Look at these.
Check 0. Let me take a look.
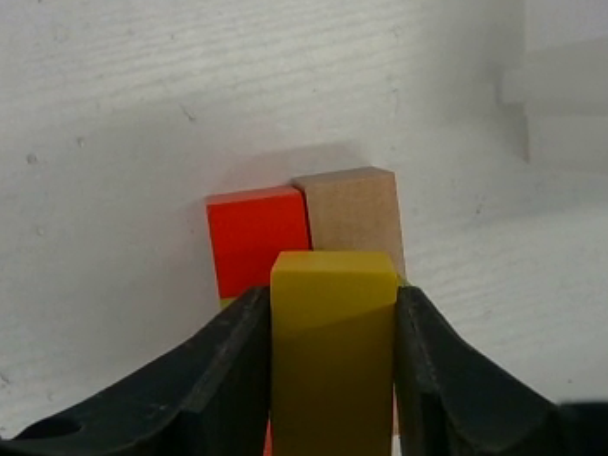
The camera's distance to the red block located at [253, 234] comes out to 0.184 meters.
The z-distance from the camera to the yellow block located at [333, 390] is 0.136 meters.
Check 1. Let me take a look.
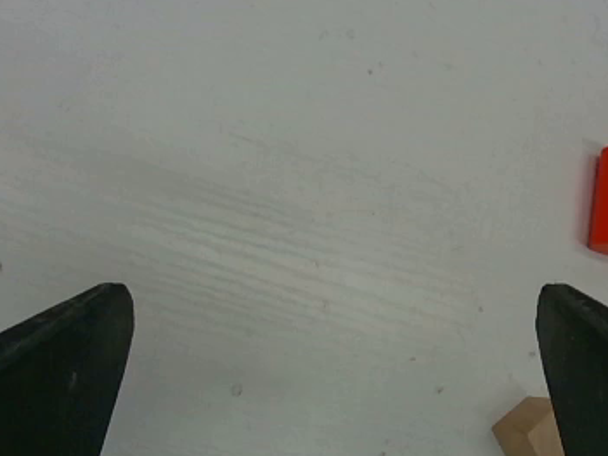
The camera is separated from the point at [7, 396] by 0.104 meters.
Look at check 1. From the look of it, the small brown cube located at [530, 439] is 0.256 meters from the camera.
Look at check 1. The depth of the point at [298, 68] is 0.278 meters.
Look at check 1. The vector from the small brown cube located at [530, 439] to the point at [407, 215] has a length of 0.102 meters.
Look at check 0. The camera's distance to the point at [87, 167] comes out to 0.200 meters.
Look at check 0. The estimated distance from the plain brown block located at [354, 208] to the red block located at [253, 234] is 0.028 meters.
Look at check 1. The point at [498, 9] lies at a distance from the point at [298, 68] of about 0.112 meters.
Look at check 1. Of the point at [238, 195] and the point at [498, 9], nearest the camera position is the point at [238, 195].
